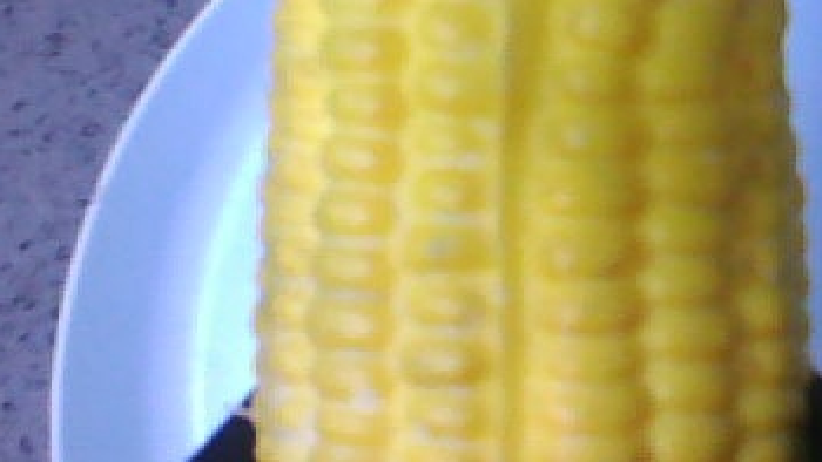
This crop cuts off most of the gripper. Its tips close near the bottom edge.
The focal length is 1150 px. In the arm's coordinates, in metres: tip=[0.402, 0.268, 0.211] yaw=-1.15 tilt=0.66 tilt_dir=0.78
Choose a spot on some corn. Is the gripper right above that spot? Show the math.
Corn: pixel (531, 315)
Spot straight below the gripper: (546, 453)
Offset right in the picture ≈ 0.010 m
Offset up in the picture ≈ 0.010 m
Picture right, in the arm's axes = (cos(yaw), sin(yaw)) = (cos(-1.15), sin(-1.15)) = (0.408, -0.913)
Picture up, in the arm's axes = (-sin(yaw), cos(yaw)) = (0.913, 0.408)
Move = offset right × picture right + offset up × picture up = 0.010 × (0.408, -0.913) + 0.010 × (0.913, 0.408) = (0.013, -0.005) m
Goal = tip + move = (0.402, 0.268) + (0.013, -0.005) = (0.415, 0.263) m
Distance to move = √(0.013² + (-0.005)²) = 0.014 m
Lined up (within 0.02 m)? 0.014 < 0.02, so yes
